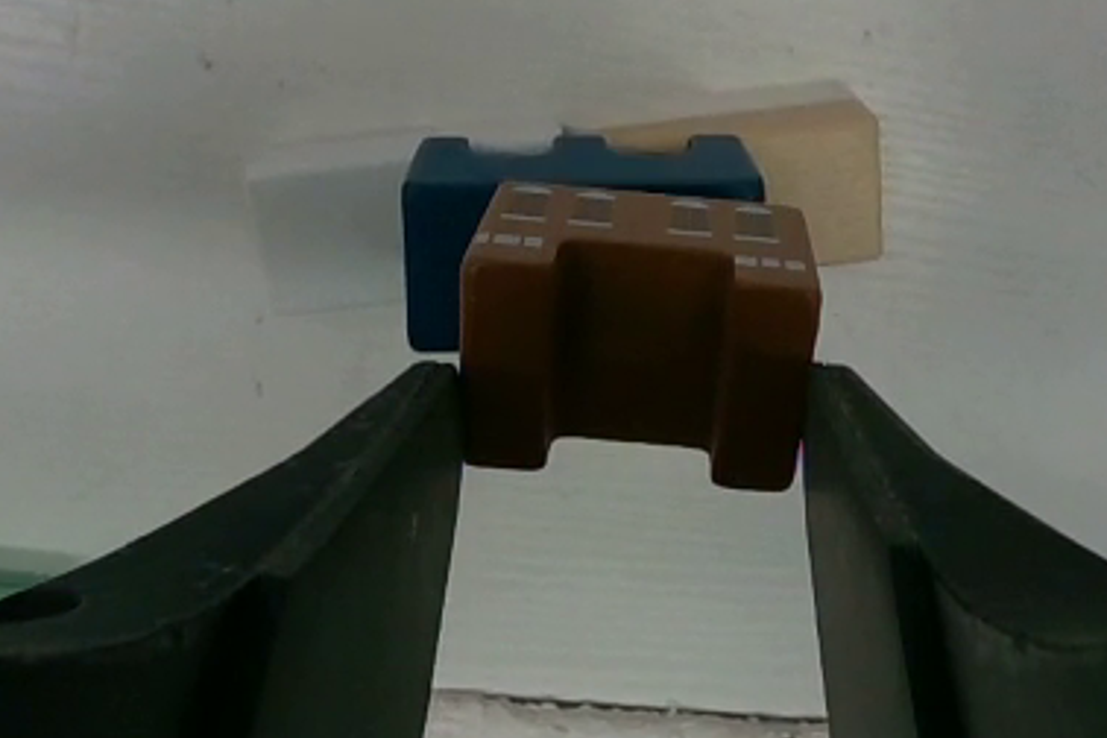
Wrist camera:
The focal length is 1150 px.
From the viewpoint of someone looking back toward the camera, is the blue block at (452, 177) left of the brown notched block at (636, 317)?
[1] yes
[2] no

2

With y pointing up, when moving the mouse from the brown notched block at (636, 317) to the blue block at (452, 177), is the vertical offset negative or positive?
[1] positive
[2] negative

1

If you cropped rows off the bottom of the photo one at a time, which of the blue block at (452, 177) or the brown notched block at (636, 317) would disappear first?
[1] the blue block
[2] the brown notched block

2

